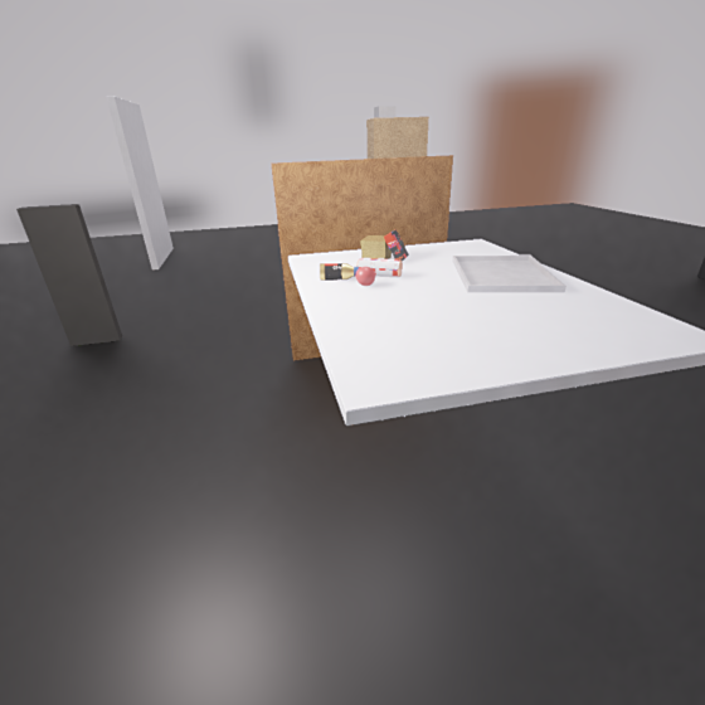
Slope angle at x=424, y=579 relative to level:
0°
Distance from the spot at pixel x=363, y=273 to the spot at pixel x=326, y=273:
0.125 m
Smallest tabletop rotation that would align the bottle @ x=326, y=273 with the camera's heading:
84°
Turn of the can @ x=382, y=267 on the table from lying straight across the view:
17°
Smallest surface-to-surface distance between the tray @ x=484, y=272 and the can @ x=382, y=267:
0.171 m
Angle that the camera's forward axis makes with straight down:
62°
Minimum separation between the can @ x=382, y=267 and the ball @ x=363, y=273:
0.044 m
